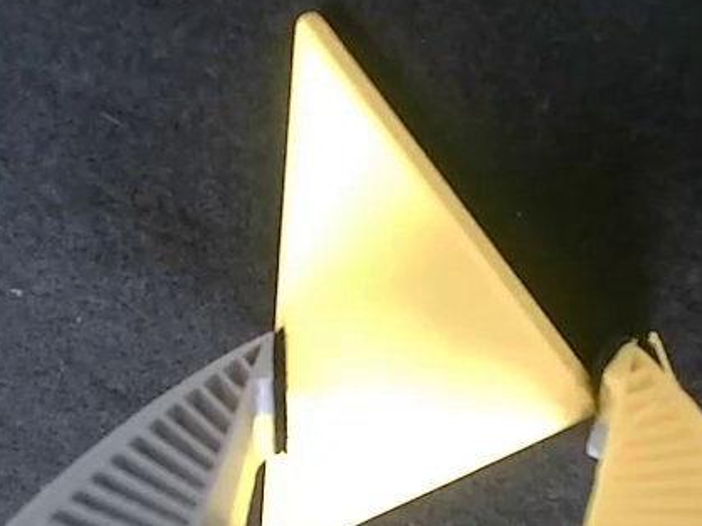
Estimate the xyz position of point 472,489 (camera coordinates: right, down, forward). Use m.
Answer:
(0.021, 0.040, 0.135)

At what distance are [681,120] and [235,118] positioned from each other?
0.213 ft

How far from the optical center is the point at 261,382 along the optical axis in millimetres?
115

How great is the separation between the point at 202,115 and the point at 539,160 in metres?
0.052

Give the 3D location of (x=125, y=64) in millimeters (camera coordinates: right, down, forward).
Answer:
(-34, -30, 115)

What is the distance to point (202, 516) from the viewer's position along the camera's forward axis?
9.0cm

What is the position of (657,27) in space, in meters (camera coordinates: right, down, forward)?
(0.042, -0.032, 0.104)

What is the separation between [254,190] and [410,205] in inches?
0.99

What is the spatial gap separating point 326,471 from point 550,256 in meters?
0.055

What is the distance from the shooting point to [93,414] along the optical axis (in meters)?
0.142

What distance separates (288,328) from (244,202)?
2.2 centimetres

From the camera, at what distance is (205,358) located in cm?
13.4

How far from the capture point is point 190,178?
0.121m

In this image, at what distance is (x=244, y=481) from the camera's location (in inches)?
4.22

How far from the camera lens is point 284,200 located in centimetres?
12.1

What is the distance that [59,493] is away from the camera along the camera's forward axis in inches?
3.55

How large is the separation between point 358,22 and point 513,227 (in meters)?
0.039

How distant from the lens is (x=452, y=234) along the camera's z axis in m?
0.116
